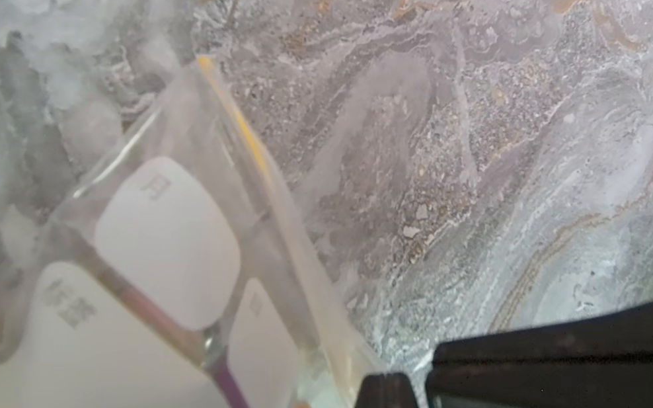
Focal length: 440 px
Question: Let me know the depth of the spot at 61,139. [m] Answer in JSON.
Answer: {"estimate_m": 0.10}

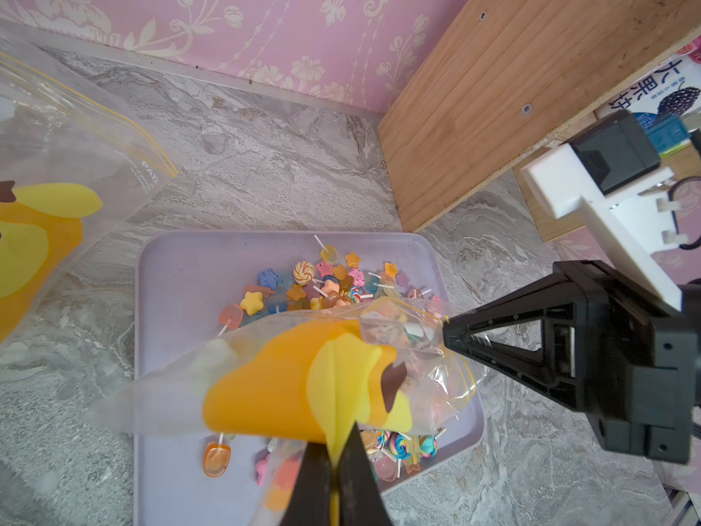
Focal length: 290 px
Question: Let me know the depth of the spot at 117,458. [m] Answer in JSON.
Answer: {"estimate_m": 0.22}

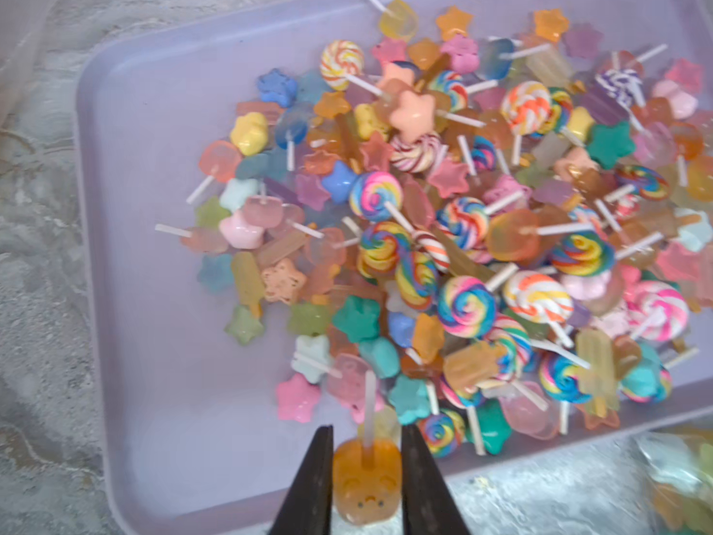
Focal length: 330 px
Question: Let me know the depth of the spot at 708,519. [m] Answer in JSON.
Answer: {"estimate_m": 0.15}

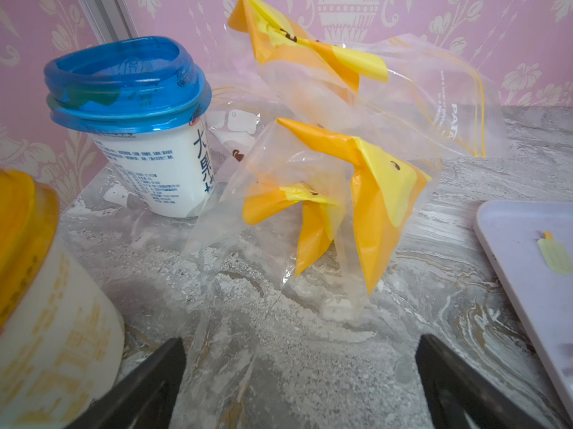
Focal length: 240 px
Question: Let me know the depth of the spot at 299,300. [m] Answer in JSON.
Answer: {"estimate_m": 0.17}

